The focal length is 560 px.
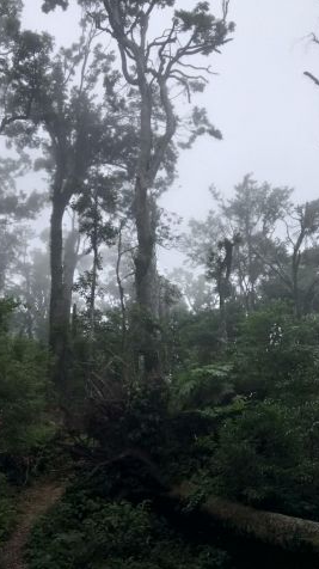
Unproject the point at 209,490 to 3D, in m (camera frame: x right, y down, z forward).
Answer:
(0.76, 3.12, 8.55)

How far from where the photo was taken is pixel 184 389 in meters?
10.8

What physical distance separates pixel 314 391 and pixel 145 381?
3.39 meters

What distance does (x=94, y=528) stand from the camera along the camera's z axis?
8.63m

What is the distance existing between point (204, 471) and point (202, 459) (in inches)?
19.7

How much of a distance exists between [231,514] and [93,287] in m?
9.98

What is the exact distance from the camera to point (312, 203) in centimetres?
2744

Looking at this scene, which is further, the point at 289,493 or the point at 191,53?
the point at 191,53

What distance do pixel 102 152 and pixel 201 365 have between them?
46.3 ft

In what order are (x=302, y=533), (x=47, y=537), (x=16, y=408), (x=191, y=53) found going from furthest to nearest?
(x=191, y=53), (x=16, y=408), (x=47, y=537), (x=302, y=533)

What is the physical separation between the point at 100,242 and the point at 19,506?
32.6 ft

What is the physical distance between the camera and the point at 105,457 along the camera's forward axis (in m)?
10.2

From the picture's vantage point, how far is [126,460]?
391 inches

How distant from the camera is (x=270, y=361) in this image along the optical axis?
34.8ft

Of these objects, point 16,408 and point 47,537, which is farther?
point 16,408

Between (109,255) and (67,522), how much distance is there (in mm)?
46305

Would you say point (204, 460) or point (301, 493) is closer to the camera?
point (301, 493)

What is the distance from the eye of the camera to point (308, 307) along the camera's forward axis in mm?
25447

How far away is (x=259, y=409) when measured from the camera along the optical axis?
8208mm

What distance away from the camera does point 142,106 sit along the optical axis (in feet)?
70.6

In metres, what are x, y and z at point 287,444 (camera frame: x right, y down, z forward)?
(1.85, 2.30, 8.12)

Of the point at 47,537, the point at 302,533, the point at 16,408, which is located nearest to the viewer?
the point at 302,533

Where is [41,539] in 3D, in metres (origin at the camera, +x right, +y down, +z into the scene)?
(-1.76, 3.81, 8.47)
